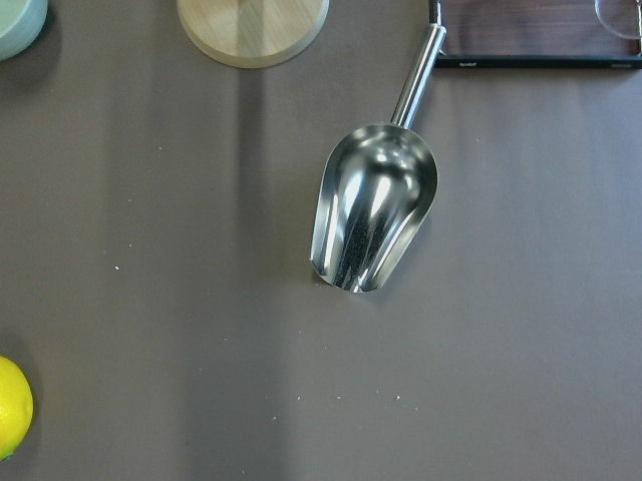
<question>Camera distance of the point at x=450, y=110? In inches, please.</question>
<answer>The point at x=450, y=110 sits about 17.4 inches away.</answer>
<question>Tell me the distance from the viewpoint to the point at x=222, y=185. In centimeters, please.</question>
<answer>I'd estimate 43.4 centimeters.</answer>
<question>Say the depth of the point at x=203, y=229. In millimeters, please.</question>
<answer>It's about 428 millimeters away.</answer>
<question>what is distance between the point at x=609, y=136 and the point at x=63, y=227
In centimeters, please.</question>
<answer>My estimate is 51.8 centimeters.</answer>
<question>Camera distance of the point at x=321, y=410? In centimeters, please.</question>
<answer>About 40.4 centimeters.</answer>
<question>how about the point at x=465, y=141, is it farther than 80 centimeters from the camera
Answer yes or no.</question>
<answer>No.</answer>
